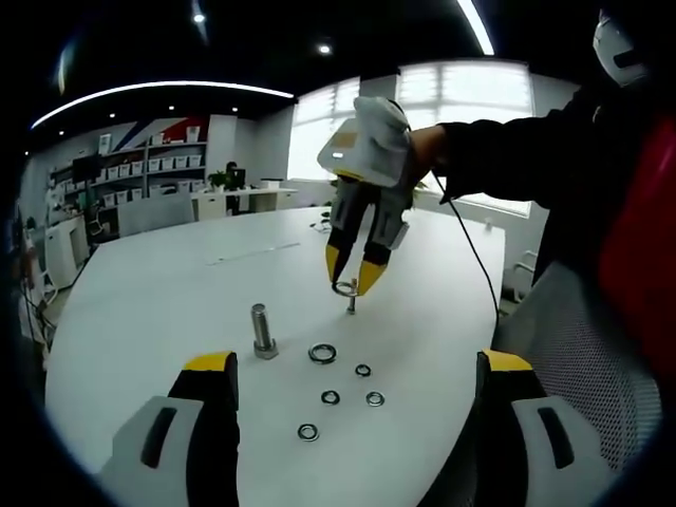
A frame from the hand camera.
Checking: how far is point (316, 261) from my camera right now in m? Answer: 0.56 metres
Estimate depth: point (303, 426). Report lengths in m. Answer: 0.16 metres
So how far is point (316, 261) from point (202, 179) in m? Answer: 5.65 metres
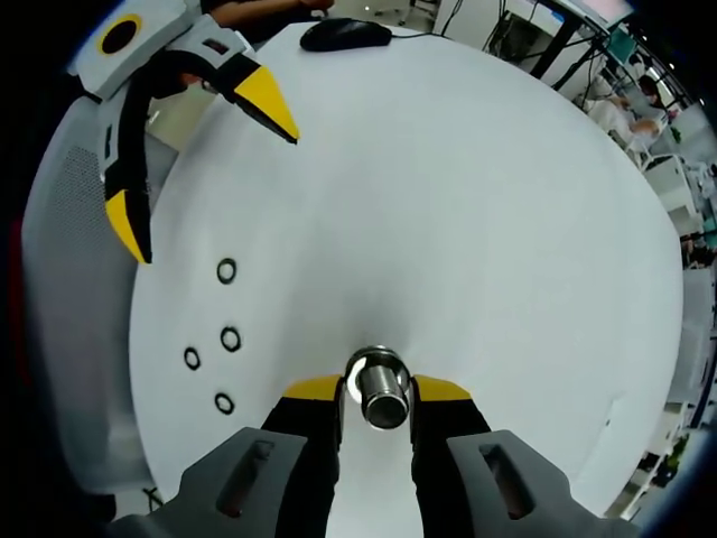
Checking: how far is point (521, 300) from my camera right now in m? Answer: 0.16 metres
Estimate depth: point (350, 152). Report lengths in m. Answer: 0.16 metres
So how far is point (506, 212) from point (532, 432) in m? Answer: 0.20 metres
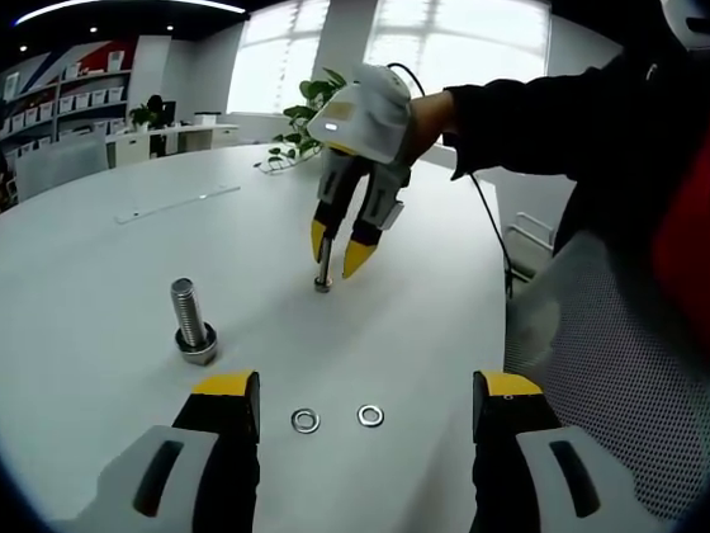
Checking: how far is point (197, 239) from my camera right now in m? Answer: 0.34 metres
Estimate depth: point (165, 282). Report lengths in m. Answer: 0.25 metres
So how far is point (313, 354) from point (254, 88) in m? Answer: 4.17 metres
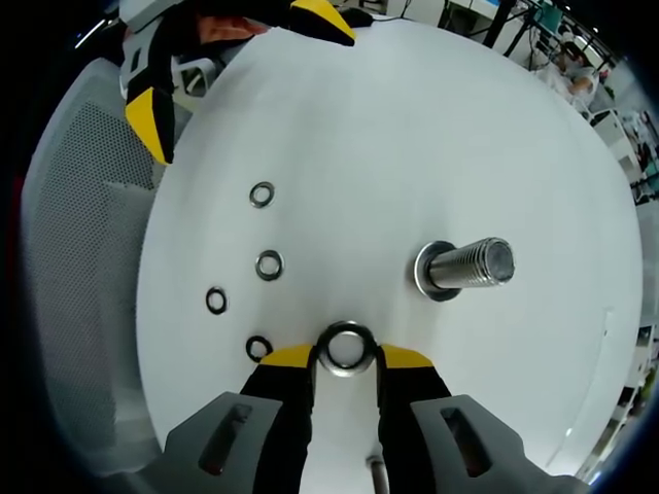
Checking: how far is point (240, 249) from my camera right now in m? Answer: 0.13 metres
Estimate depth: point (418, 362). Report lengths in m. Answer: 0.08 metres
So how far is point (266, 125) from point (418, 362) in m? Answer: 0.19 metres
